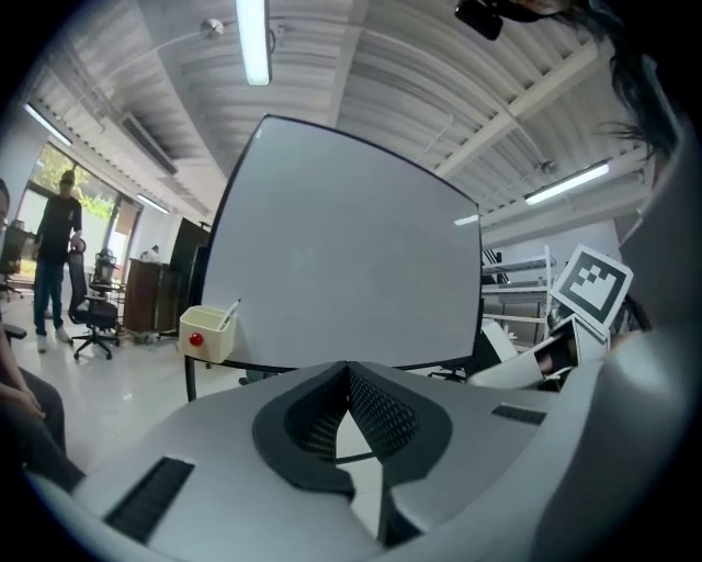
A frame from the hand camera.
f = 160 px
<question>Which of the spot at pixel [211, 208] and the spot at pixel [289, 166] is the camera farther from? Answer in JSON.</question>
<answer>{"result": "spot at pixel [211, 208]"}</answer>
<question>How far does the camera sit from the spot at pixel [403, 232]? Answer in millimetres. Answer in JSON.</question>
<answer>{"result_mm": 573}</answer>
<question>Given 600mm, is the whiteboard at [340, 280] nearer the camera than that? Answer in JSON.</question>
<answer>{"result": true}</answer>
